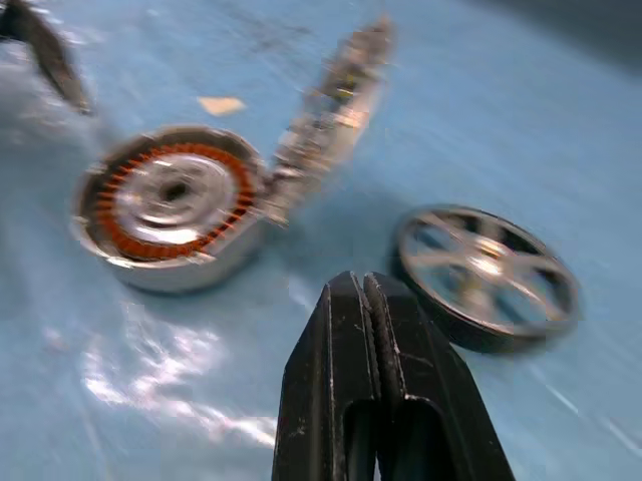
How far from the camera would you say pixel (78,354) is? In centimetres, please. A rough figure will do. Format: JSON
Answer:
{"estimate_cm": 18}
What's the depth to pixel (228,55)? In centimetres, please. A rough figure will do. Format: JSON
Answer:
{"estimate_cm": 32}
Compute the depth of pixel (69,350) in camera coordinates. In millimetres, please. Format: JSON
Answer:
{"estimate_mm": 180}
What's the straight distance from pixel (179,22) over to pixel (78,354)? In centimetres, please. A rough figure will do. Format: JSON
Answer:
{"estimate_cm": 30}
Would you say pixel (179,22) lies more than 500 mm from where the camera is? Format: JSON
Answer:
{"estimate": false}
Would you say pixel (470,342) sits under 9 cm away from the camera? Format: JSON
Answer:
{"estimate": false}
